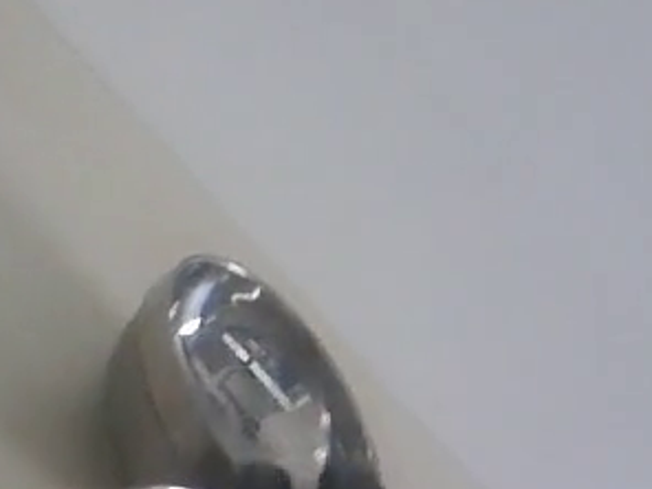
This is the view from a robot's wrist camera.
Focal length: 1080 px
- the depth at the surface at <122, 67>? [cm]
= 66.8
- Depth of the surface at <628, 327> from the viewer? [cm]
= 70.2
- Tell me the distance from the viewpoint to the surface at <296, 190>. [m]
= 0.688
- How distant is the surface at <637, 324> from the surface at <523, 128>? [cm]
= 15.4
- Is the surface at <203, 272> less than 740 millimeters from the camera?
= yes
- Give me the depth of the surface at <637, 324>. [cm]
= 70.0
